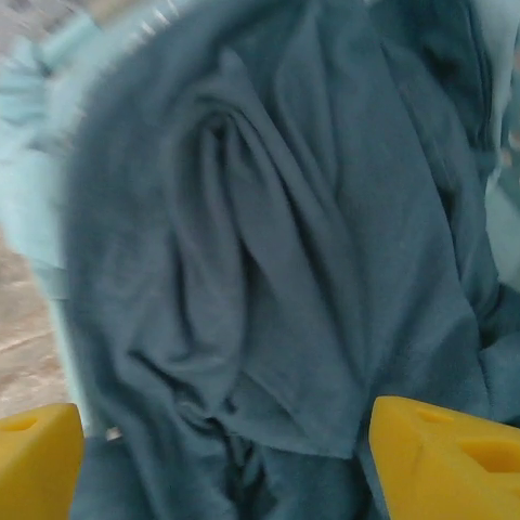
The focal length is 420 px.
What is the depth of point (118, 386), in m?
0.174
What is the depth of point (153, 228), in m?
0.169
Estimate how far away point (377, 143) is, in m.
0.159
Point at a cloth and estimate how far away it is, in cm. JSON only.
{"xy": [281, 264], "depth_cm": 15.0}
